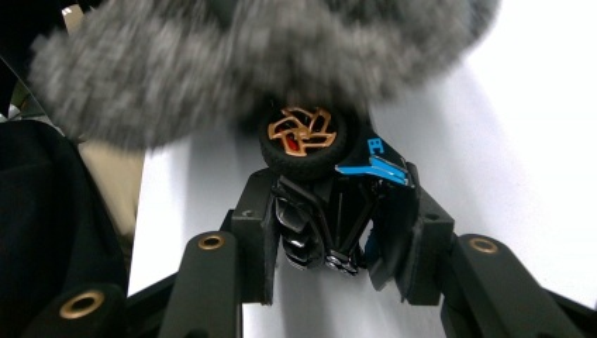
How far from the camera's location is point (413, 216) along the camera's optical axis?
6.9 cm

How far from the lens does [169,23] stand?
6.5 cm

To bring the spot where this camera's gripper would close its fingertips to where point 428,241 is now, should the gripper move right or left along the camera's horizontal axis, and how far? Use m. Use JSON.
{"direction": "right", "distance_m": 0.019}

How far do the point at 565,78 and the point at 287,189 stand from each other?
0.184m

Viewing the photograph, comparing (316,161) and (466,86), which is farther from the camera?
(466,86)

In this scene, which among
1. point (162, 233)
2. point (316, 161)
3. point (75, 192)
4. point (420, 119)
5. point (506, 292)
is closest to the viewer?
point (506, 292)

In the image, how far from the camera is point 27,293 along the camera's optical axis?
0.558ft

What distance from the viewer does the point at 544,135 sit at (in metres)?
0.148

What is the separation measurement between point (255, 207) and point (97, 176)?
248mm

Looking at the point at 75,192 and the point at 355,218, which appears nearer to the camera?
the point at 355,218

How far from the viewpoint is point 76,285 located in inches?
7.40

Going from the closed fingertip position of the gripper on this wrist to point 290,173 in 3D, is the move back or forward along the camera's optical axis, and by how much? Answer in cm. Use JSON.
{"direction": "back", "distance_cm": 3.7}

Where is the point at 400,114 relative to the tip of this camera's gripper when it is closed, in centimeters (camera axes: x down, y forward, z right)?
(-3.5, 4.6, 4.4)

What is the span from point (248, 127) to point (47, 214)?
149 mm

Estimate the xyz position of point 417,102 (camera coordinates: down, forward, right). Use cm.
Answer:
(-3.6, 16.3, 6.4)

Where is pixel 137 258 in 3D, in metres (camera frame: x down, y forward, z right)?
(0.037, 0.126, -0.066)

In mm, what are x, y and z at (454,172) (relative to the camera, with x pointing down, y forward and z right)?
(2, 139, 71)

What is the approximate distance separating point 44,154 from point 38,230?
0.082 meters

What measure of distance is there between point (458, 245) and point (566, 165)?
0.389 feet

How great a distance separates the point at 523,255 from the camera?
4.67 inches

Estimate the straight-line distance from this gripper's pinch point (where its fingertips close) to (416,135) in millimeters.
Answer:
67

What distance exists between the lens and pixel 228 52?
2.55 inches

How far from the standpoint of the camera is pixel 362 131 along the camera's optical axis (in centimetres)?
7.7

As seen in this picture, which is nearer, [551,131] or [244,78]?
[244,78]

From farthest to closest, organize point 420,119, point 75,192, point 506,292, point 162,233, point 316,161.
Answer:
point 75,192, point 420,119, point 162,233, point 316,161, point 506,292

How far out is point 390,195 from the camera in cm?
7.7

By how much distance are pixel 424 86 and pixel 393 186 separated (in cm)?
11.6
